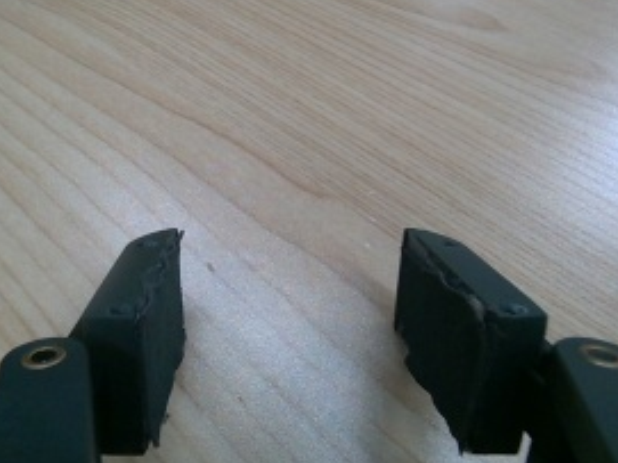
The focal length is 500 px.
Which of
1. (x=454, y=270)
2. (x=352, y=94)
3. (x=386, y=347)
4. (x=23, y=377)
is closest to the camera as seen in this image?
(x=23, y=377)

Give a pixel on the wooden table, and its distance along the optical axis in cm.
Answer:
[338, 80], 18.4 cm

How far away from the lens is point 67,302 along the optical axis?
130mm

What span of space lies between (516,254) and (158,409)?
0.107 meters

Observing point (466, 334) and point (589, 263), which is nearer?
point (466, 334)

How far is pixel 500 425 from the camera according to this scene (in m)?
0.077

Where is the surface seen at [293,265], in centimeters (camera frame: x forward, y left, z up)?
(14.1, 0.5, -1.0)

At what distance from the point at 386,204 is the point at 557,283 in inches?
1.97

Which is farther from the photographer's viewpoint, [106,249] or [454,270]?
[106,249]

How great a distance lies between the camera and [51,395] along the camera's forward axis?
5.7cm

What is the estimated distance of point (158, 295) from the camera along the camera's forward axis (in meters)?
0.080

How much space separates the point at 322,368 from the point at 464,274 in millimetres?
55

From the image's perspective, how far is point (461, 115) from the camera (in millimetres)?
174

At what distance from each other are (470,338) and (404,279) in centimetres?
2.7

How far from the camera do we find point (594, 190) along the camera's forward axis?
0.158 metres

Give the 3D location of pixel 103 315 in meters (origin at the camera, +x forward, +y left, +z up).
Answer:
(0.068, 0.029, -0.012)

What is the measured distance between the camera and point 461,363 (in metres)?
0.080

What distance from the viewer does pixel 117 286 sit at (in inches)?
2.99
